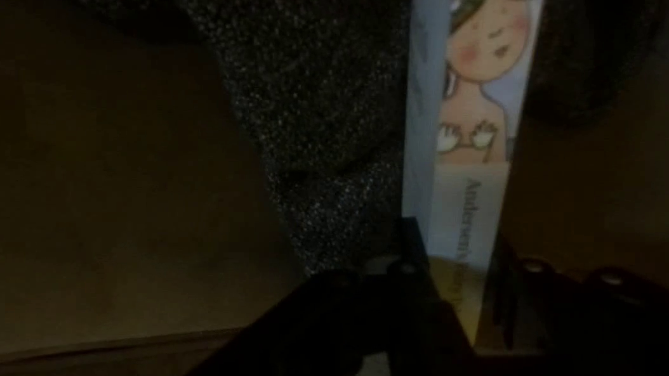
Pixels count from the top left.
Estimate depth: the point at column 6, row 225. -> About 190 mm
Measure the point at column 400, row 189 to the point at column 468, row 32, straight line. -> About 88 mm
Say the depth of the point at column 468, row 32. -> About 102 mm
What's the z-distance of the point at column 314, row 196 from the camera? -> About 189 mm
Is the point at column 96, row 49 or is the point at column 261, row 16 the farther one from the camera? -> The point at column 96, row 49
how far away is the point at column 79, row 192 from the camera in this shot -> About 197 mm
